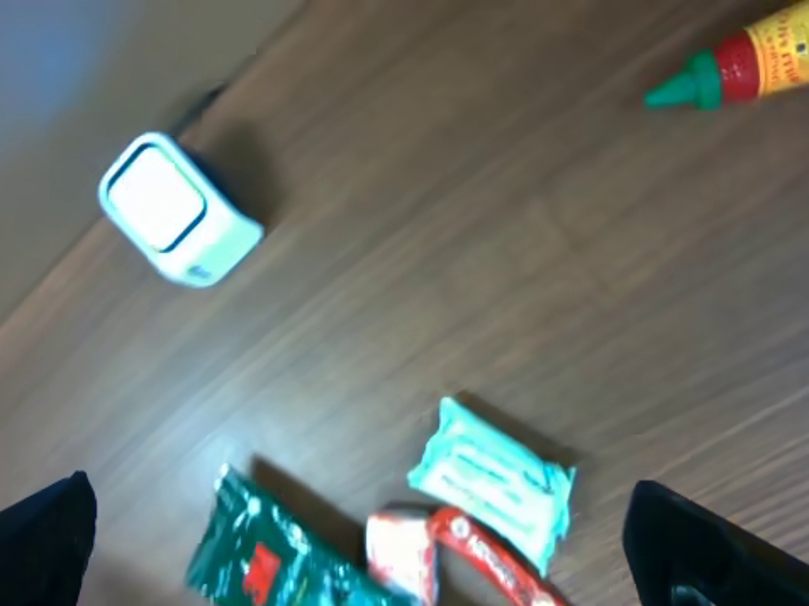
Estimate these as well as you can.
L/R of the green lid located at (694, 87) w.r.t. gripper:
Right.
the green lid located at (694, 87) camera distance:
384mm.
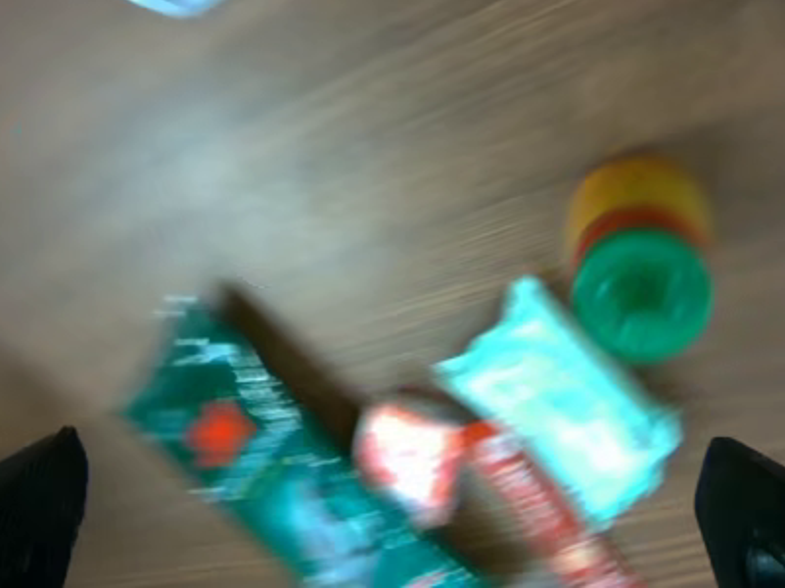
L/R of the green lid located at (643, 296) w.r.t. gripper:
Right.
the green lid located at (643, 296) camera distance:
247mm.
